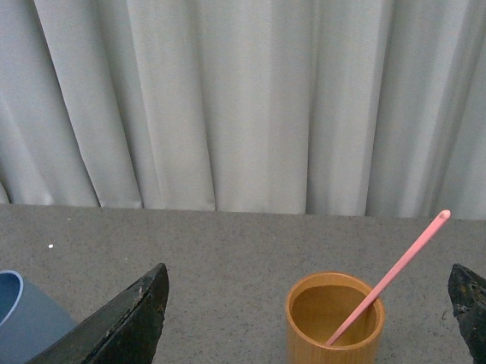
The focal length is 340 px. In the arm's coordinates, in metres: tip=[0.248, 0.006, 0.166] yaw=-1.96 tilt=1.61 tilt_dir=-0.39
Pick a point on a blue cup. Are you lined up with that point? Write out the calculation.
Blue cup: pixel (26, 325)
Going straight down, the gripper lands: below the picture
Error right in the picture ≈ -0.228 m
Error up in the picture ≈ 0.129 m
Picture right, in the arm's axes = (cos(yaw), sin(yaw)) = (cos(-1.96), sin(-1.96)) = (-0.379, -0.925)
Picture up, in the arm's axes = (-sin(yaw), cos(yaw)) = (0.925, -0.379)
Move = error right · picture right + error up · picture up = -0.228 · (-0.379, -0.925) + 0.129 · (0.925, -0.379) = (0.206, 0.162) m
Goal = tip + move = (0.248, 0.006) + (0.206, 0.162) = (0.454, 0.168) m
Length of the move = √(0.206² + 0.162²) = 0.262 m
Lined up (within 0.02 m)? 0.262 ≥ 0.02, so no
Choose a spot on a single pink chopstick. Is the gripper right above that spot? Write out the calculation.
Single pink chopstick: pixel (390, 275)
Going straight down, the gripper lands: below the picture
Error right in the picture ≈ 0.083 m
Error up in the picture ≈ 0.138 m
Picture right, in the arm's axes = (cos(yaw), sin(yaw)) = (cos(-1.96), sin(-1.96)) = (-0.379, -0.925)
Picture up, in the arm's axes = (-sin(yaw), cos(yaw)) = (0.925, -0.379)
Move = error right · picture right + error up · picture up = 0.083 · (-0.379, -0.925) + 0.138 · (0.925, -0.379) = (0.096, -0.129) m
Goal = tip + move = (0.248, 0.006) + (0.096, -0.129) = (0.344, -0.123) m
Length of the move = √(0.096² + (-0.129)²) = 0.161 m
Lined up (within 0.02 m)? 0.161 ≥ 0.02, so no
